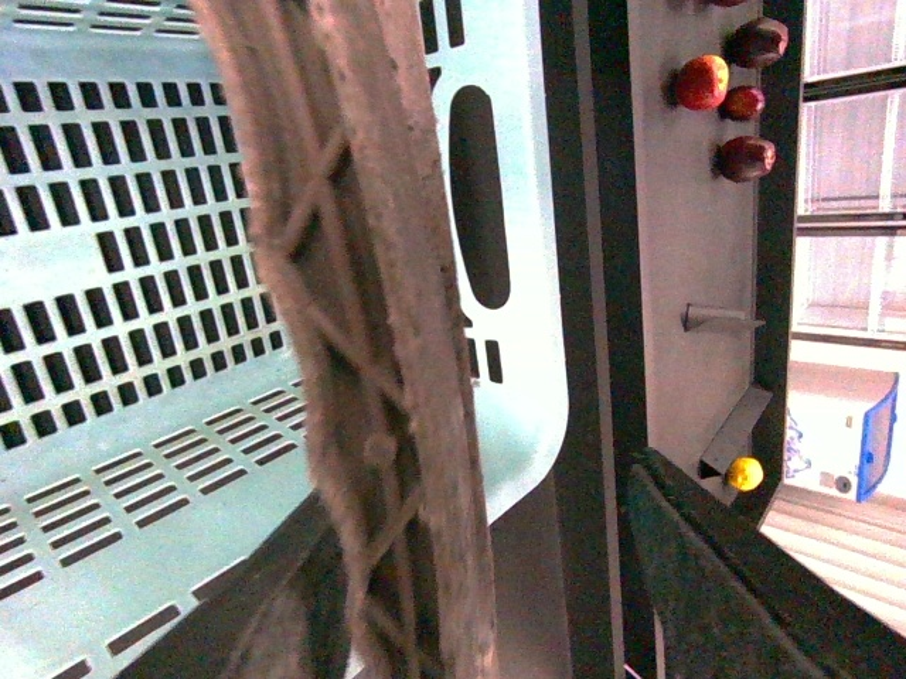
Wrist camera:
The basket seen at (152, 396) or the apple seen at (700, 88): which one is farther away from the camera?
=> apple
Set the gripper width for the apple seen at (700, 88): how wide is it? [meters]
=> 0.071
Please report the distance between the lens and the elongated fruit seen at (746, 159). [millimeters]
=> 956
